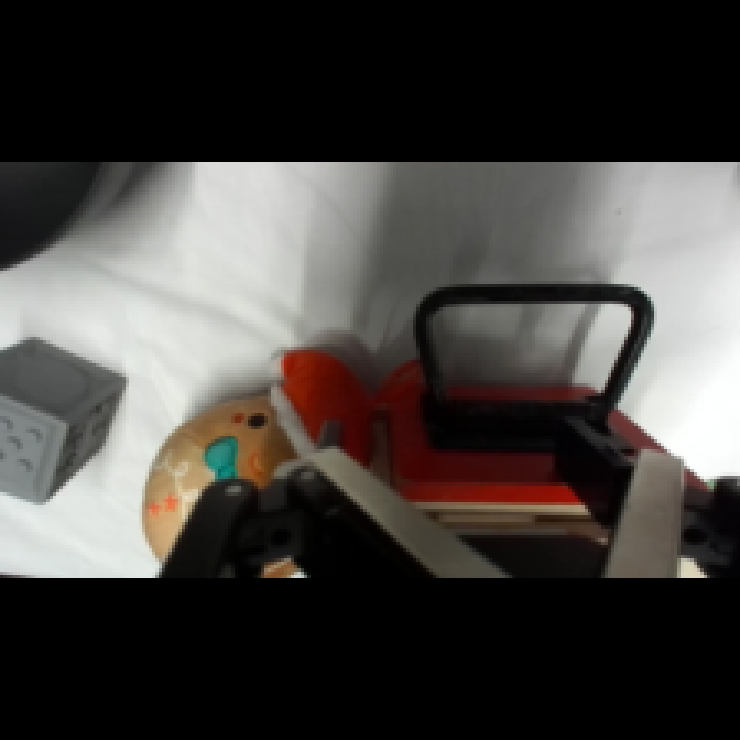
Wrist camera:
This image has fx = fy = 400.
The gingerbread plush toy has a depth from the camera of 6.9 inches.
